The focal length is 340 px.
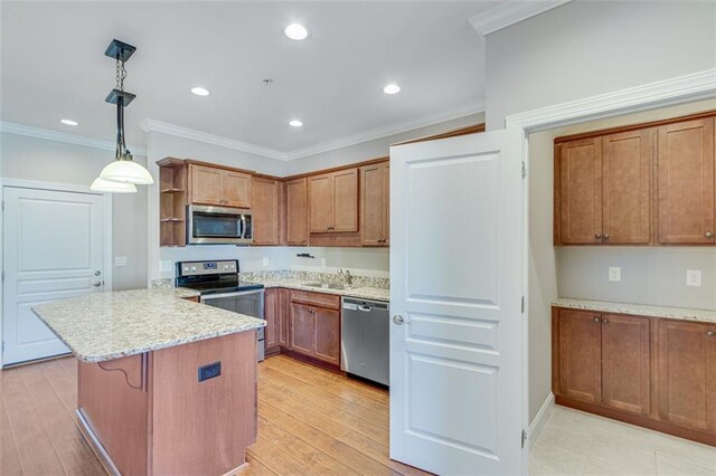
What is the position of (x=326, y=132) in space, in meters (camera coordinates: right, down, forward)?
(-0.40, -1.32, 4.23)

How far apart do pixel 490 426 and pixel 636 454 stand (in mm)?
1276

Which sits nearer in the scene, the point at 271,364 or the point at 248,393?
the point at 248,393

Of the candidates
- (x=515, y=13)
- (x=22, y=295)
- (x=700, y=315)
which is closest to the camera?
(x=515, y=13)

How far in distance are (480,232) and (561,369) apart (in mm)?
1895

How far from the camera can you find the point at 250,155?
190 inches

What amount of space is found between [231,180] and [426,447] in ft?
11.5

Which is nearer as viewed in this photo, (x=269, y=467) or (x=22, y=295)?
(x=269, y=467)

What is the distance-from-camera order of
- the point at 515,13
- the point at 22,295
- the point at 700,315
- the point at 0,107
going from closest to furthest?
the point at 515,13, the point at 700,315, the point at 0,107, the point at 22,295

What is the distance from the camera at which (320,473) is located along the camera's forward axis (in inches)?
84.2

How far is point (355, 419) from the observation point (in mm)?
2801

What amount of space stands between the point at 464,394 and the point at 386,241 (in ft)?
6.33

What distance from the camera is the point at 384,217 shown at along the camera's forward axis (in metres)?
3.73

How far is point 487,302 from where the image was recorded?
1.95 m

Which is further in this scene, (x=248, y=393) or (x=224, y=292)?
(x=224, y=292)

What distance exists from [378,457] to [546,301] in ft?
6.01

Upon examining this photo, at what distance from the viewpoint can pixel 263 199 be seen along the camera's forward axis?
467 centimetres

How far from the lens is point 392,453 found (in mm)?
2277

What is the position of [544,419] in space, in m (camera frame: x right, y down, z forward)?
(1.50, 1.47, 2.74)

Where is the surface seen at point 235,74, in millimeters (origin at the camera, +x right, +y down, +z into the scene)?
(-983, -1315, 2719)

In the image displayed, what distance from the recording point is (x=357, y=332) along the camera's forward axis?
3547 mm

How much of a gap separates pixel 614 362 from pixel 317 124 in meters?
3.66

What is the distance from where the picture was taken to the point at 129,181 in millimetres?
2348
